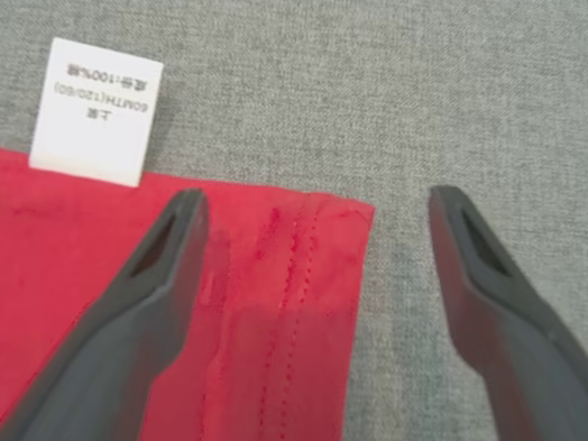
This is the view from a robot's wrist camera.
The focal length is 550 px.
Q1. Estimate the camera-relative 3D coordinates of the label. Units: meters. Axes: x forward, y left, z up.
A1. 0.131, 0.046, 0.016

